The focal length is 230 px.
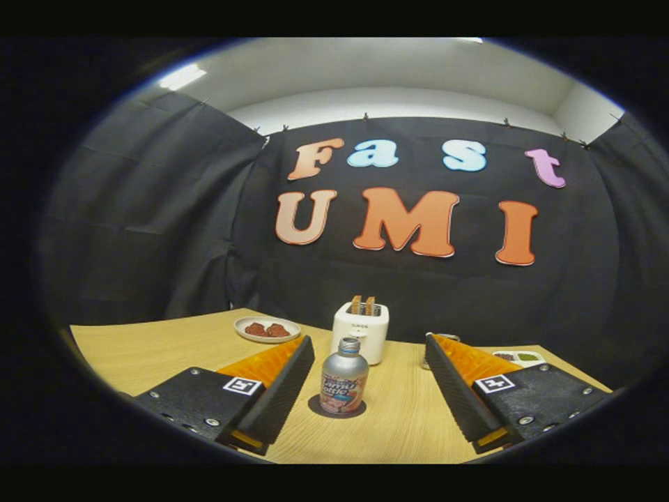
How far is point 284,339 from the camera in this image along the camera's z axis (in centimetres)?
61.2

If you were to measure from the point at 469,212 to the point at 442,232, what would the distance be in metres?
0.137

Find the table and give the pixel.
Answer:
(141, 348)

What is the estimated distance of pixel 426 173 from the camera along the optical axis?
784 mm

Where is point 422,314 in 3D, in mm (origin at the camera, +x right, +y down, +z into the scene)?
(310, 261, 739)

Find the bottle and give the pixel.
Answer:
(343,377)

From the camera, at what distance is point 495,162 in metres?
0.677

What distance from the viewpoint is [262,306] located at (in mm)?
1009

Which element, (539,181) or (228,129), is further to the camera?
(228,129)

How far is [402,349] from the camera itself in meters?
0.632

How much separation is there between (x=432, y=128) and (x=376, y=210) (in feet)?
1.675

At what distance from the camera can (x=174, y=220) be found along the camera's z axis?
783mm

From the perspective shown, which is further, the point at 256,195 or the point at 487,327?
the point at 256,195

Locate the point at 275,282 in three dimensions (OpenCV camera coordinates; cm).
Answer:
(-26.6, 15.9, 98.9)

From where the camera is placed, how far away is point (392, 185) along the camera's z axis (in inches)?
32.65

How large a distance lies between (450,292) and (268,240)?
0.812m

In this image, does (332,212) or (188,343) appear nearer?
(188,343)

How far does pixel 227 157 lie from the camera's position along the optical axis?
97.7 cm

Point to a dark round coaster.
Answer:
(318, 409)

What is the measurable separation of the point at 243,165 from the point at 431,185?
924 mm
